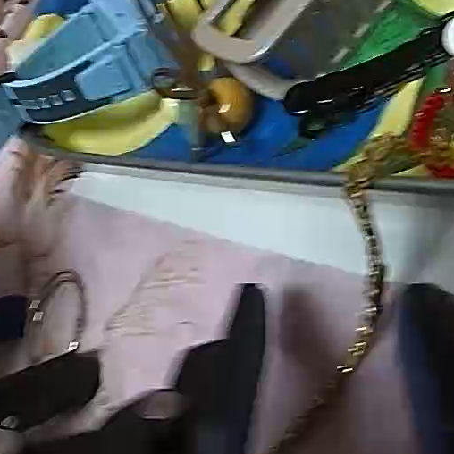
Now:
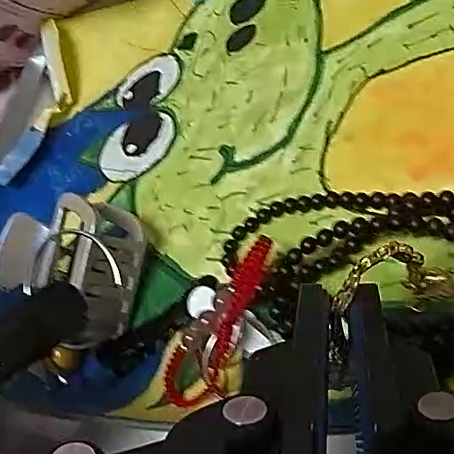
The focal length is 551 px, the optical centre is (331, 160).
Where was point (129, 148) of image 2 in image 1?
out of view
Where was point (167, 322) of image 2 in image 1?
[398, 65]
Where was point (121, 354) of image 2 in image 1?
[318, 106]
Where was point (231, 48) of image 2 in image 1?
out of view
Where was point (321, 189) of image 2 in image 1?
out of view
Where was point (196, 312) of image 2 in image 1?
out of view
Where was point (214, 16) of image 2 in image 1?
out of view
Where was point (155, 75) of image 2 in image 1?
out of view
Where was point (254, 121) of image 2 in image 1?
out of view
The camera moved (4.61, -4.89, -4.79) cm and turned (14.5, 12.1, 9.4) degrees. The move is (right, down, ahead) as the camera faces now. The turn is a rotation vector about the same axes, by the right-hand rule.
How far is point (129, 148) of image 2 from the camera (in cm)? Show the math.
In image 1: out of view, so can't triangulate
Depth by eye ≈ 27.0 cm
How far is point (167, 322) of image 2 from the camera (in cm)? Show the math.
In image 1: (398, 65)
Lens distortion: too large to triangulate
Depth by eye ≈ 19.4 cm
